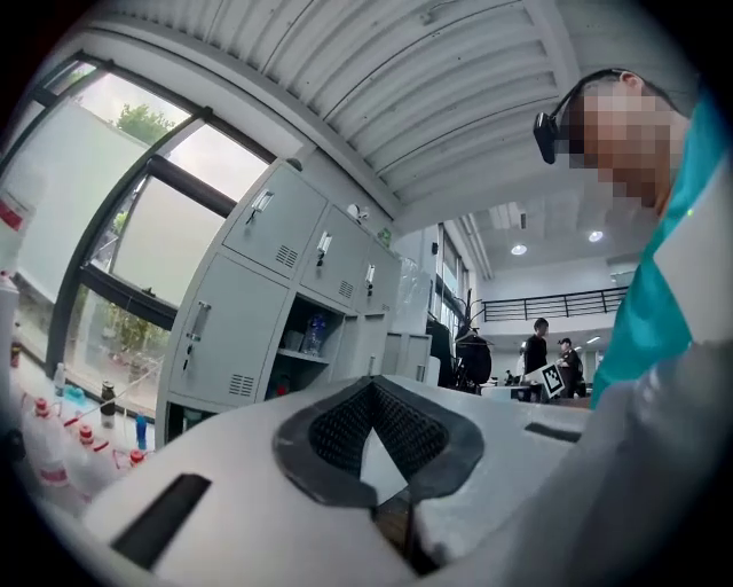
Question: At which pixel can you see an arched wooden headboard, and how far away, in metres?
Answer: The camera can't see the arched wooden headboard from here.

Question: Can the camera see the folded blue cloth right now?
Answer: No.

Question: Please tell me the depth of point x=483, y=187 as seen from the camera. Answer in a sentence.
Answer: The camera is 1.22 metres from point x=483, y=187.

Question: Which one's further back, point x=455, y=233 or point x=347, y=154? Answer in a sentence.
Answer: Point x=455, y=233 is deeper.

